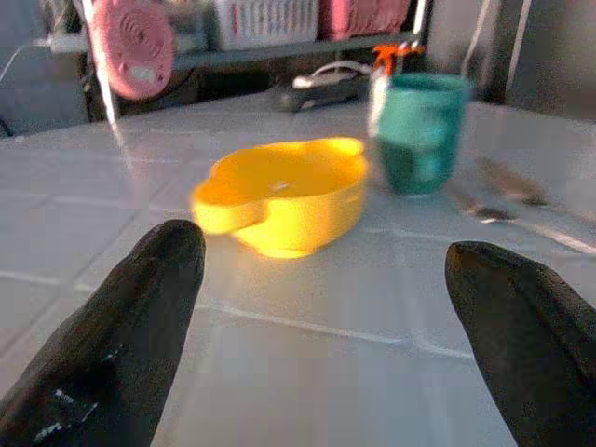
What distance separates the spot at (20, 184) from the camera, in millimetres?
405 mm
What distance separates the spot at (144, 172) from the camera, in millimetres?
415 mm
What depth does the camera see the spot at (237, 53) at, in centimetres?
70.1 cm
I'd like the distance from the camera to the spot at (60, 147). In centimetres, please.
51.3 cm
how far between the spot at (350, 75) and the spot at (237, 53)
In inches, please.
8.5 in
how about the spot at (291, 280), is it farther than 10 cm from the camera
yes
